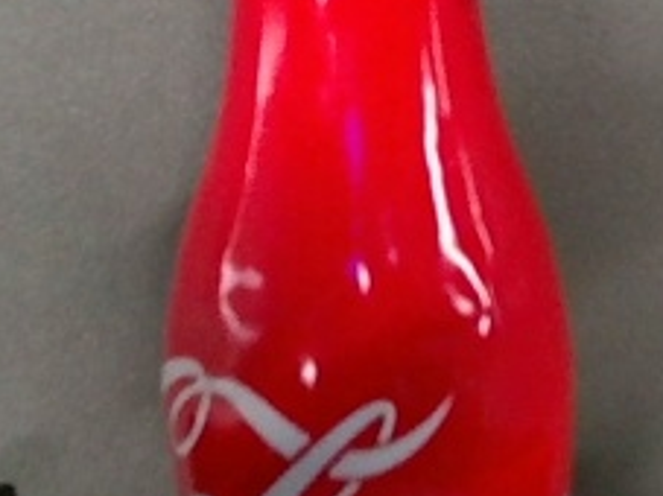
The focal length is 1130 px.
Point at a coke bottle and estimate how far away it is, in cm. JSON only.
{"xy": [369, 360], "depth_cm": 12.2}
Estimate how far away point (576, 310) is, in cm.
16.1
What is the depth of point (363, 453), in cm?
12.2
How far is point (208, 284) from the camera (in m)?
0.129
